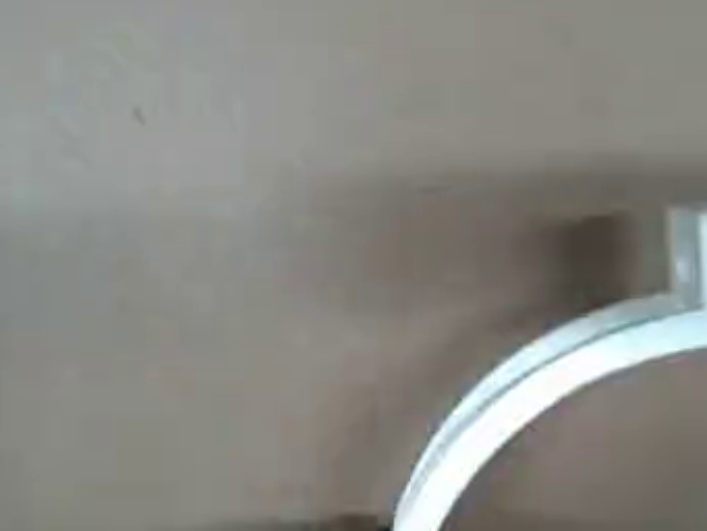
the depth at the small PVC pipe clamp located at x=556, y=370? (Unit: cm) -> The camera is 12.6 centimeters from the small PVC pipe clamp located at x=556, y=370.
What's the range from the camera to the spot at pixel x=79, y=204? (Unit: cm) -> Roughly 17.4 centimeters from the viewpoint.
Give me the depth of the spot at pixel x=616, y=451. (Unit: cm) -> 16.3 centimeters or so.
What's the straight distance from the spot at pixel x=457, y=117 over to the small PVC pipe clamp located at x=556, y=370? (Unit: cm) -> Just about 6.0 centimeters.
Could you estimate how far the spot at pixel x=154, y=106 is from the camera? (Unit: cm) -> Estimated at 17.0 centimeters.
